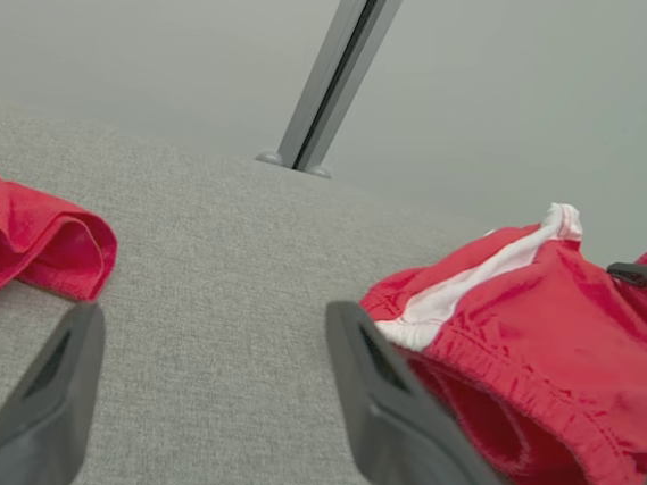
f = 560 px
The scene depth at point x=370, y=374 is 8.4 cm.
The vector from the grey metal post at x=371, y=5 to point x=334, y=145 has a length of 17.3 cm.
In this image, the depth of point x=429, y=417 is roughly 7.7 cm.
The grey metal post at x=371, y=5 appears at a camera distance of 68.6 cm.
The depth of point x=639, y=438 is 21.3 cm.
